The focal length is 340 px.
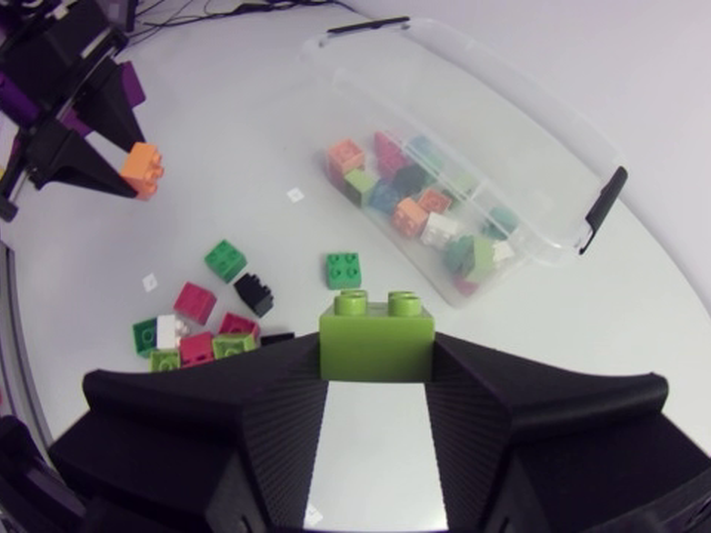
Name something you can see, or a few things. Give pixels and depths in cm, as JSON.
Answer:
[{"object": "lime-green brick", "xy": [376, 339], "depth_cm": 10.6}, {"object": "container", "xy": [520, 141], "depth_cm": 31.6}]

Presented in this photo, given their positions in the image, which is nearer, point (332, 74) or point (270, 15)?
point (332, 74)

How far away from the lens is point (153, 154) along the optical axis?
0.201 meters

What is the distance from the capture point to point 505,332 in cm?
33.1

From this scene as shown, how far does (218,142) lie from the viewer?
424 millimetres

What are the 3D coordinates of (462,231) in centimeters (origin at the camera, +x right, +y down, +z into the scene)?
(8.2, -2.6, 24.7)

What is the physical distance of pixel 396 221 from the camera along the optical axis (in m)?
0.331

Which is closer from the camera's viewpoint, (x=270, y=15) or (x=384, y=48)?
(x=384, y=48)

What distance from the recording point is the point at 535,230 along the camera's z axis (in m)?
0.173

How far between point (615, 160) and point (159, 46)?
2.958 feet

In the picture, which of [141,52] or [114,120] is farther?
[141,52]

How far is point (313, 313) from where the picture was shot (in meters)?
0.325

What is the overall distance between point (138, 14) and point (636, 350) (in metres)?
1.525

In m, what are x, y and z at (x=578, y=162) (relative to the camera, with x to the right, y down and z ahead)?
(0.223, -0.103, 0.273)

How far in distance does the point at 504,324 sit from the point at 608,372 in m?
0.162

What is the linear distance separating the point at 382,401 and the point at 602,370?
0.887 feet

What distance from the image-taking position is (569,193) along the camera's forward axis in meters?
0.299

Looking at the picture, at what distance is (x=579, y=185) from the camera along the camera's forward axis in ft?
0.932
